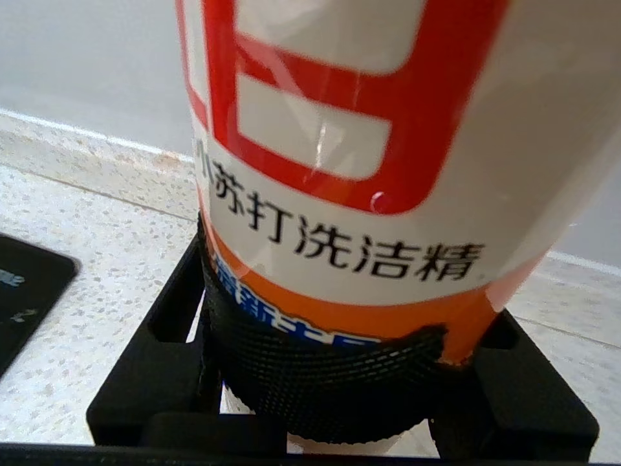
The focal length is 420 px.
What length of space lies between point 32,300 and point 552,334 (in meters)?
0.31

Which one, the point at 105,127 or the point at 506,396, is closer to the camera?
the point at 506,396

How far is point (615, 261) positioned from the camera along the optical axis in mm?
243

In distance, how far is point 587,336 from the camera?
0.25m

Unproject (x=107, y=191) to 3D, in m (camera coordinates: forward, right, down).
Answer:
(0.292, -0.146, -0.030)

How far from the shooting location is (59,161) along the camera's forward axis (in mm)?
281

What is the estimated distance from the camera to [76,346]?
0.23m

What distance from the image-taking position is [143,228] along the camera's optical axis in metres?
0.28

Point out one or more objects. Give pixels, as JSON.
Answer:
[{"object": "detergent bottle", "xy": [356, 162]}]

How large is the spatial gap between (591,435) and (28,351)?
261mm

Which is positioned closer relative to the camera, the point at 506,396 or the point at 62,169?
the point at 506,396

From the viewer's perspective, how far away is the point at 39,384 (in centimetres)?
21.8

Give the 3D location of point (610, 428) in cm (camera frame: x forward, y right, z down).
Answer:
(21.9, 14.9, 9.8)

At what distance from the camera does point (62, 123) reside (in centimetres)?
27.1

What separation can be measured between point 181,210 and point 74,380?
0.400ft

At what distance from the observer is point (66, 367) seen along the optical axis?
224mm

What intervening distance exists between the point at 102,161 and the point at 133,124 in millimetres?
35
